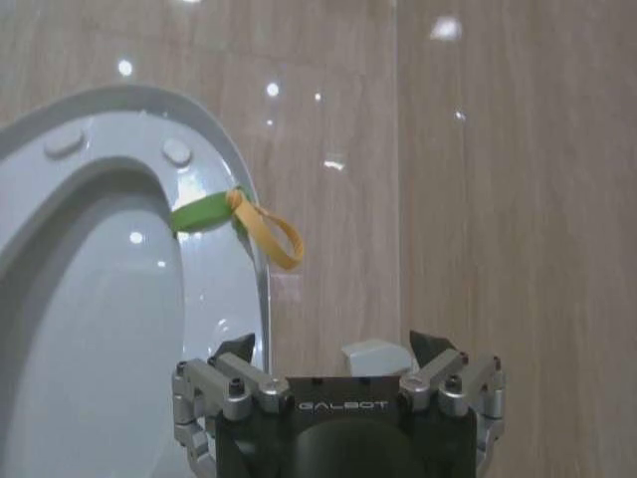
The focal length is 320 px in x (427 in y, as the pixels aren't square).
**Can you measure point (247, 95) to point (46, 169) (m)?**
around 0.433 m

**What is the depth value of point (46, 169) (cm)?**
around 38.2 cm

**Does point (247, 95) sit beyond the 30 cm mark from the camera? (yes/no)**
yes

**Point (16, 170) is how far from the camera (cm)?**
around 37.5 cm

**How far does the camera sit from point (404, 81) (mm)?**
around 773 mm

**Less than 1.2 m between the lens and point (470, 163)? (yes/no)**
yes

